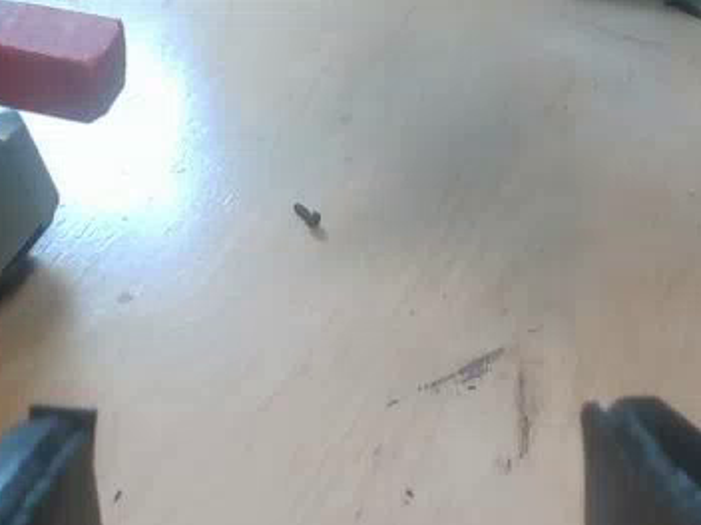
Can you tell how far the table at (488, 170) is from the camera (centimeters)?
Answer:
48.3 cm
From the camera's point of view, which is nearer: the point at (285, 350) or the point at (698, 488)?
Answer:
the point at (698, 488)
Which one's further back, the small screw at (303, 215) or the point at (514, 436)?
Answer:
the small screw at (303, 215)
